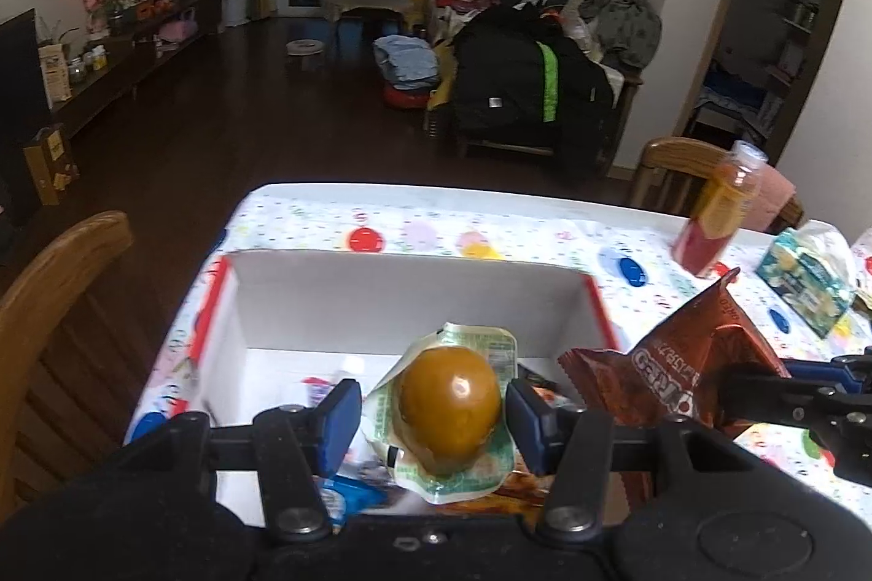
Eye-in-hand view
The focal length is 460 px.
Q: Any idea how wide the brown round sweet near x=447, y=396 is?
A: 3.9 centimetres
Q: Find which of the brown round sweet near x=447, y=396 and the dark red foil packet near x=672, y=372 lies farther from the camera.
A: the dark red foil packet
